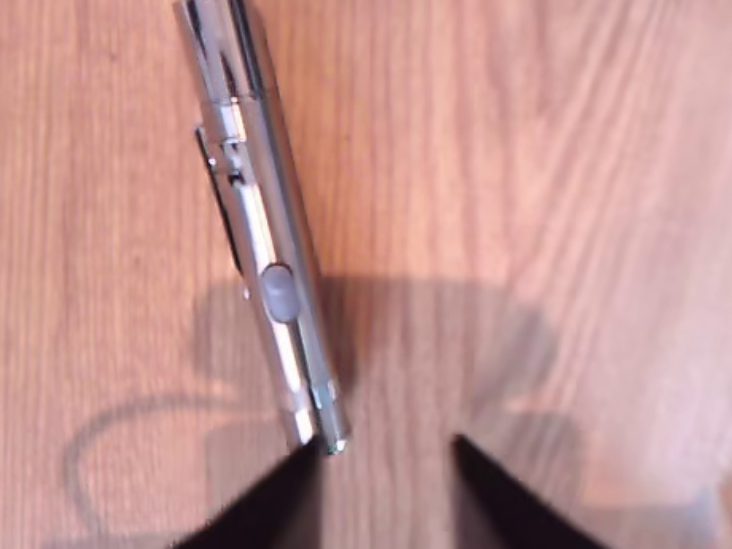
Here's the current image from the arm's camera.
From the camera's viewpoint, the closer of the pointer located at (x=258, y=214) and point (x=632, y=287) is the pointer located at (x=258, y=214).
The camera is separated from point (x=451, y=191) by 18.8cm.
The depth of point (x=285, y=369) is 17.3cm.
Of the two, point (x=408, y=463) and point (x=62, y=174), the farther is point (x=408, y=463).
The distance between the lens and point (x=568, y=5) is 18.3cm.
In this image, the depth of point (x=134, y=93) is roughly 16.7cm.
The actual distance between point (x=408, y=463) and the pointer located at (x=258, y=214) is close to 8.7cm.
